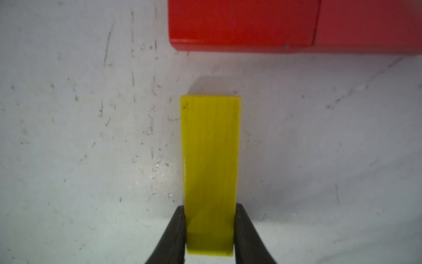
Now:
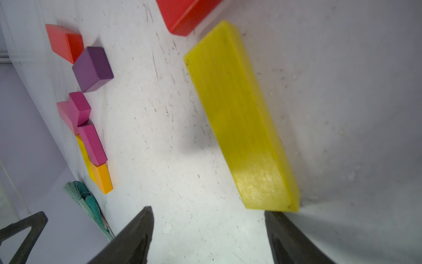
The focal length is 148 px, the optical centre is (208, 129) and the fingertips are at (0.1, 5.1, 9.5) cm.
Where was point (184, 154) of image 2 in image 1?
[106, 169]
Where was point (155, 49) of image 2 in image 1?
[119, 28]
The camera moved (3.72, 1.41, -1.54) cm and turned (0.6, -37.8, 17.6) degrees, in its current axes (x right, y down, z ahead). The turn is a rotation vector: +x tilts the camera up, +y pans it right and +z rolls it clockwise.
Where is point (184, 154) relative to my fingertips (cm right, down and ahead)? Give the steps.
Match in image 1: (106, 169)
Lens distortion: small
With the camera's turn undone = (106, 169) rotated by (-0.6, 37.8, -17.6) degrees = (229, 175)
Shift in x = 229 − 184 = 45 px
Pixels from centre = 229 − 208 = 21 px
Depth = (focal length × move right − pixels from centre × move ahead) / shift = (148 × 3.72 − 21 × (-1.54)) / 45 = (550.56 − (-32.34)) / 45 = 582.9 / 45 = 13.0 cm
Right of the camera ≈ -2.1 cm
Down from the camera ≈ 2.0 cm
From the fingertips = (right, down, depth) − fingertips = (-2.1, 2.0, 13.0) − (0.1, 5.1, 9.5) = (-2.2, -3.1, 3.5) cm
Would the fingertips close on that exact spot? no
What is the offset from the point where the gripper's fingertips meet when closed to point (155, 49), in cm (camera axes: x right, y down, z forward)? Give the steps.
Match in image 1: (119, 28)
Lens distortion: small
With the camera's turn undone = (119, 28) rotated by (-0.6, 37.8, -17.6) degrees = (204, 60)
Shift in x = 204 − 155 = 49 px
Pixels from centre = 204 − 208 = -4 px
Depth = (focal length × move right − pixels from centre × move ahead) / shift = (148 × 3.72 − (-4) × (-1.54)) / 49 = (550.56 − 6.16) / 49 = 544.4 / 49 = 11.1 cm
Right of the camera ≈ -4.0 cm
Down from the camera ≈ -5.6 cm
From the fingertips = (right, down, depth) − fingertips = (-4.0, -5.6, 11.1) − (0.1, 5.1, 9.5) = (-4.1, -10.7, 1.6) cm
Would the fingertips close on that exact spot? no
